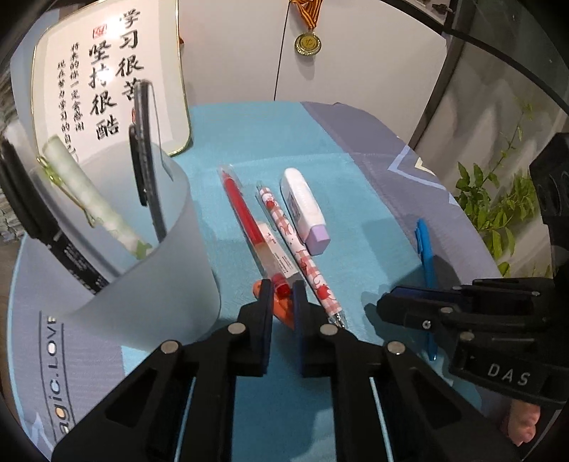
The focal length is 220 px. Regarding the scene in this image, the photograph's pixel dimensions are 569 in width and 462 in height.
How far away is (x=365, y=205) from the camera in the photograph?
0.669 ft

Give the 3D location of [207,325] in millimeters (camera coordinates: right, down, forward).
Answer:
(-45, 54, 111)

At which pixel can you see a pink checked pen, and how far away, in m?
[299,249], 0.155 m

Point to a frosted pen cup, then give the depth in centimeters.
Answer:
[160, 256], 4.8 centimeters

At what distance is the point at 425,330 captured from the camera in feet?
0.301

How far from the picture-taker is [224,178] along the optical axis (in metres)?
0.194

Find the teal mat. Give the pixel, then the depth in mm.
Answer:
(356, 231), 183 mm

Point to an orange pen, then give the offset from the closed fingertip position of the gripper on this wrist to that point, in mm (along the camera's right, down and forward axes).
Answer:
(283, 311), offset (-1, 13, -6)

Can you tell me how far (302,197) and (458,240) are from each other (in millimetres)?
198

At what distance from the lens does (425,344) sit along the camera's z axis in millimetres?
125

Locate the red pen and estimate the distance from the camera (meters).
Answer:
(242, 210), 0.165 meters

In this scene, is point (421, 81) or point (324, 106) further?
point (421, 81)

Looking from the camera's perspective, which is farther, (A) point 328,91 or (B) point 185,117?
(A) point 328,91

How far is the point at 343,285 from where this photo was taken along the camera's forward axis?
0.493 feet

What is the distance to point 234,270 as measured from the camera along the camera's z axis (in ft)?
0.477

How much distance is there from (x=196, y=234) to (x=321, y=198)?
14.8cm

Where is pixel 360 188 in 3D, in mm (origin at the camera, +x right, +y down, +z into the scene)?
(79, -46, 219)

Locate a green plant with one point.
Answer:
(498,206)

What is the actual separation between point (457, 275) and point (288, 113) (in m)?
0.318

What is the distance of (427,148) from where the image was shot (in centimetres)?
69.3

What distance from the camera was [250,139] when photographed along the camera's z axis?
0.806 feet

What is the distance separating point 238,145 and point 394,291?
0.216m

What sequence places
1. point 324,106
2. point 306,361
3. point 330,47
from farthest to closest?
point 330,47
point 324,106
point 306,361
